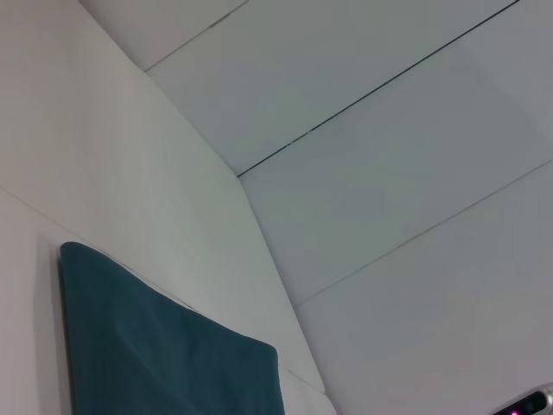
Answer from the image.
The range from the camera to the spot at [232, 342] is 0.660 m.
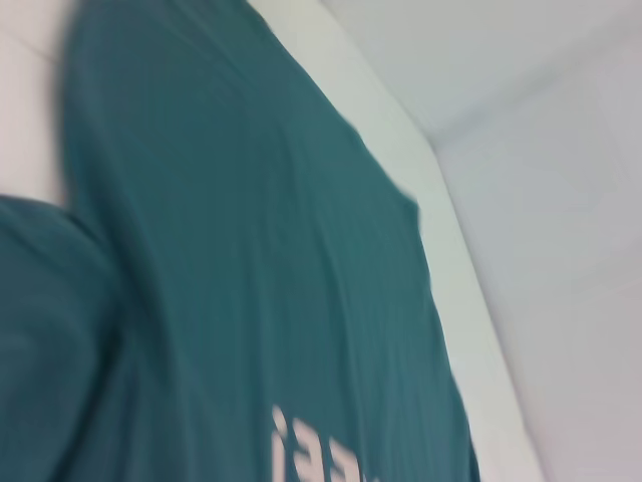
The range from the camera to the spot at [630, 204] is 1.012 m.
